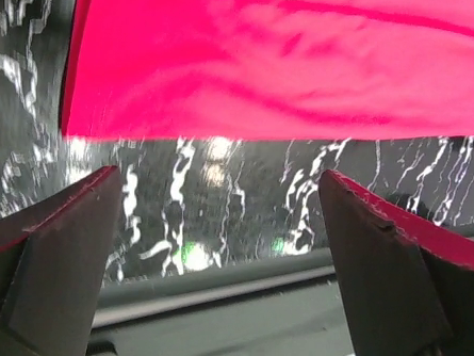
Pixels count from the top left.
the red cloth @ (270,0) separation from fingertips: 15.9 centimetres
